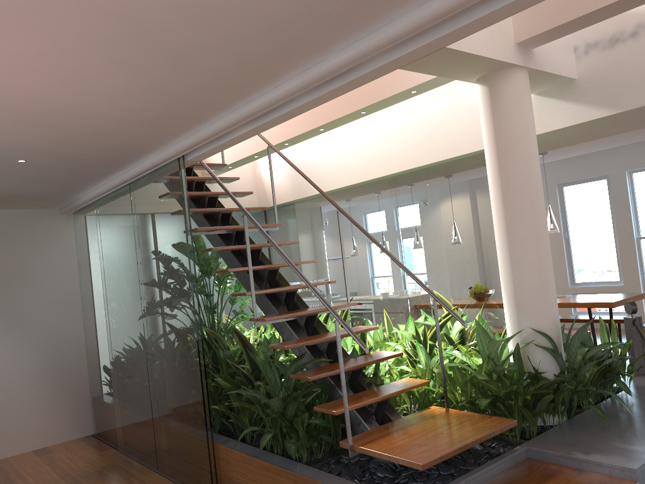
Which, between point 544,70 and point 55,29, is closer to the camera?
point 55,29

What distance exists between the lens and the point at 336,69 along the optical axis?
2.31 meters

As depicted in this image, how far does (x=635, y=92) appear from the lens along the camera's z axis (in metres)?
3.66

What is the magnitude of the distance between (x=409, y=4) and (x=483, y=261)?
324cm

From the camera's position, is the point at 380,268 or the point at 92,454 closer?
the point at 92,454

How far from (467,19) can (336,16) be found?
0.46 metres

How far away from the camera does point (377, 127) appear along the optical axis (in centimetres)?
550

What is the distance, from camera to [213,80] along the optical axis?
248 cm

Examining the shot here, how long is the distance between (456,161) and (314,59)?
2884 millimetres

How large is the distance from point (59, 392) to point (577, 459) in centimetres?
481

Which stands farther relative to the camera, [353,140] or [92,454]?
[353,140]

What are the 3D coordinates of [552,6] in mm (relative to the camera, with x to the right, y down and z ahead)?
(1348, -1378, 3271)

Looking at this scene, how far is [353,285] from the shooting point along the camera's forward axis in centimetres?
616

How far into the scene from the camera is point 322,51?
229 cm

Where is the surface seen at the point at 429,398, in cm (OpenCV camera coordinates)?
(73, 106, 380)

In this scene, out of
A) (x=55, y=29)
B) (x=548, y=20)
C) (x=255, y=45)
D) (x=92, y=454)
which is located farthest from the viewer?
(x=92, y=454)

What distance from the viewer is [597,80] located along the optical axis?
3.84m

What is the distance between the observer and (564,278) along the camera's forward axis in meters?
9.06

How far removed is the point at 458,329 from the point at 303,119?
2.35 metres

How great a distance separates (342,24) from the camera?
2.05m

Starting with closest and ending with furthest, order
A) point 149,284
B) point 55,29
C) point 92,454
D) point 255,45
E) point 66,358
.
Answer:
point 55,29 < point 255,45 < point 149,284 < point 92,454 < point 66,358

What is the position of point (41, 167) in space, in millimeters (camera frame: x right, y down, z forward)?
(-1926, -507, 3825)

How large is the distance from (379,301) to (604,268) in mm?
4684
